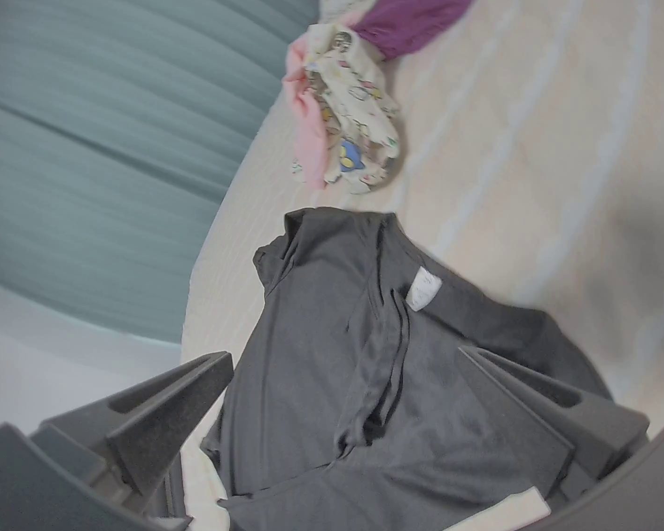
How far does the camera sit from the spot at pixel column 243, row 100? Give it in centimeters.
Looks like 121.7cm.
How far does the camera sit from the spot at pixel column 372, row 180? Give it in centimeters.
Looks like 23.7cm.
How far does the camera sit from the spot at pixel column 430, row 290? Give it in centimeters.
Looks like 18.1cm.
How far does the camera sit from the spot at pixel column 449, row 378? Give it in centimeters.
Looks like 15.1cm.
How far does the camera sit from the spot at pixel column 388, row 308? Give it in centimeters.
Looks like 20.4cm.
